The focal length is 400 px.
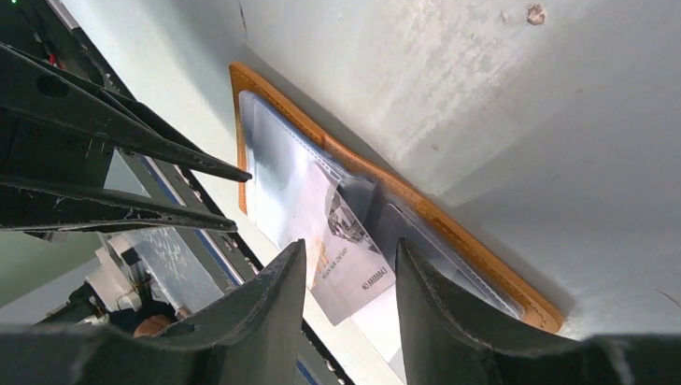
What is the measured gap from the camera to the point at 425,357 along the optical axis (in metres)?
0.088

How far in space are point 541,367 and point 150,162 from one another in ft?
1.247

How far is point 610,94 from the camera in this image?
0.270 feet

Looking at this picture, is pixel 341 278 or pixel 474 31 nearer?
pixel 474 31

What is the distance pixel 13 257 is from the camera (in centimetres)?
157.5

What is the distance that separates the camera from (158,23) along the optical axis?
220mm

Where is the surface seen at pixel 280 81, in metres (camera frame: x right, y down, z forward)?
(-0.024, -0.045, 0.166)

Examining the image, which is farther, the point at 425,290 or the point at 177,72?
the point at 177,72

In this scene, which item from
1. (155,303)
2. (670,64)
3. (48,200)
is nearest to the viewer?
(670,64)

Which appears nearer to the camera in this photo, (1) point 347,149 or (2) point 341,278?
(1) point 347,149

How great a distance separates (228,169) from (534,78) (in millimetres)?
131

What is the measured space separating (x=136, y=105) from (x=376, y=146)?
0.133 metres

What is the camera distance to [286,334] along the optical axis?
4.01 inches

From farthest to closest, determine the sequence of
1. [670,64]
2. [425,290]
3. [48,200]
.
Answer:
[48,200] → [425,290] → [670,64]

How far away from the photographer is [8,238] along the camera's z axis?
1.490 metres

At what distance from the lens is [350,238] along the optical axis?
0.162 m

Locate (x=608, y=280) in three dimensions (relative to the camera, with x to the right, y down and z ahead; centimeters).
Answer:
(7.1, 2.3, 10.2)

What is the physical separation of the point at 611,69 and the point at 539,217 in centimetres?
4.3

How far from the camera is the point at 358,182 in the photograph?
0.487 ft

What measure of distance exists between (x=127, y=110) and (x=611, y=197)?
0.194m

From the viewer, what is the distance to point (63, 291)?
1819 millimetres

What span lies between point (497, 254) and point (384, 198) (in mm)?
43

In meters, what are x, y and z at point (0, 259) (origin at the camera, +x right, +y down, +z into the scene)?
(-1.270, 0.251, 1.529)
